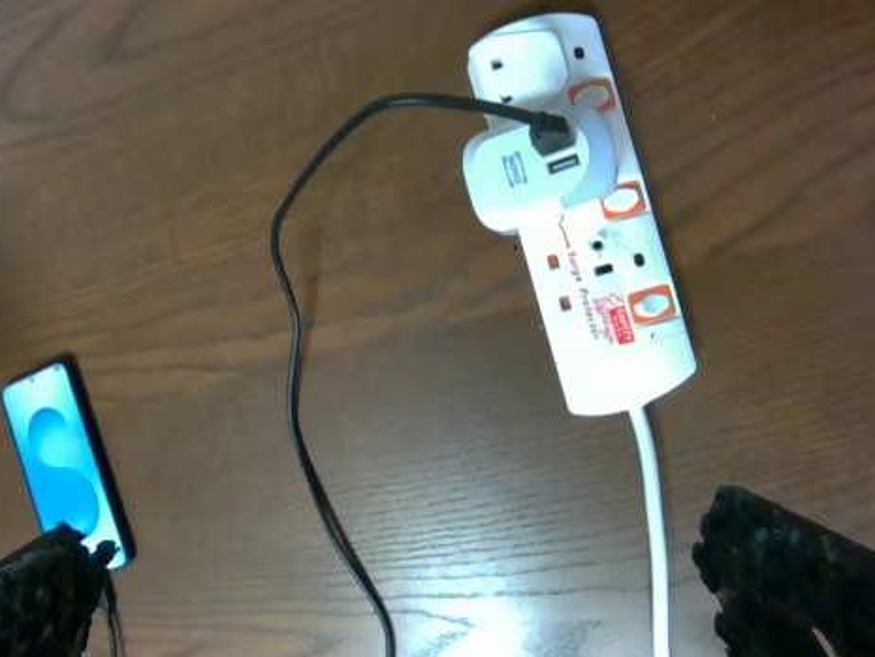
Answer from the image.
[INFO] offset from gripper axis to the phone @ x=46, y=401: left: 0.247m and down: 0.162m
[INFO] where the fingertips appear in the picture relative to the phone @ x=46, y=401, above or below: below
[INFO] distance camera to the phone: 0.455m
